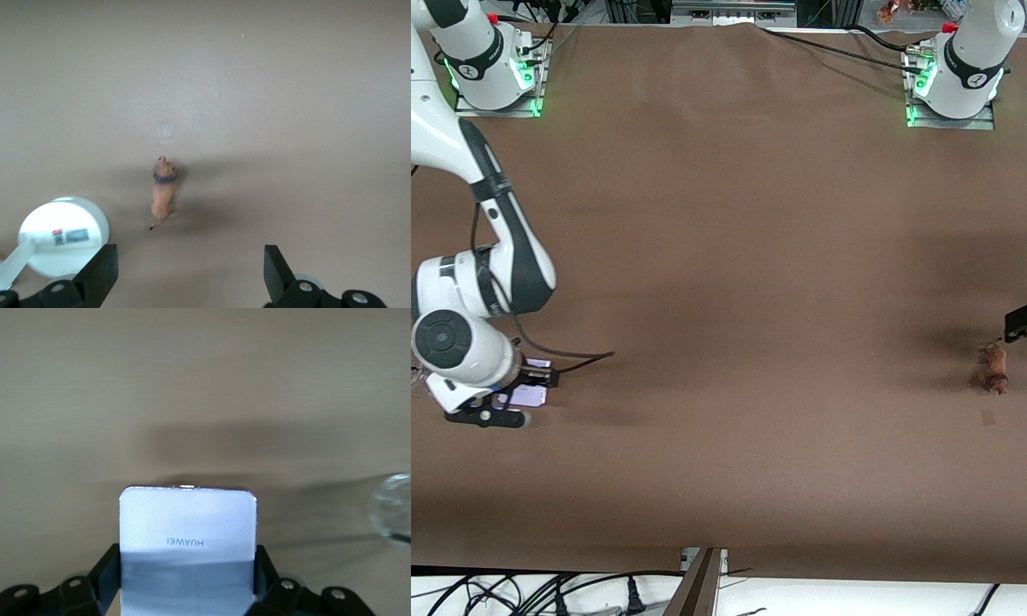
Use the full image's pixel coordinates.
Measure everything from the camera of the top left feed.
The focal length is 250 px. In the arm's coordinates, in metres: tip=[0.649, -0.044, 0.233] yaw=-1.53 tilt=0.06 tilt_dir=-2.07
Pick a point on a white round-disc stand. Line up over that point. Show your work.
White round-disc stand: pixel (63, 237)
Going straight down, the gripper lands at: (193, 177)
Offset right in the picture ~ -0.198 m
Offset up in the picture ~ -0.081 m
Picture right, in the arm's axes = (cos(yaw), sin(yaw)) = (cos(-1.53), sin(-1.53)) = (0.041, -0.999)
Picture up, in the arm's axes = (-sin(yaw), cos(yaw)) = (0.999, 0.041)
Move = offset right * picture right + offset up * picture up = -0.198 * (0.041, -0.999) + (-0.081) * (0.999, 0.041) = (-0.089, 0.194) m
Target = tip + move = (0.649, -0.044) + (-0.089, 0.194) = (0.560, 0.150) m
Distance to move = sqrt((-0.089)**2 + 0.194**2) = 0.213 m
Lined up before moving (within 0.02 m)? 0.213 >= 0.02, so no
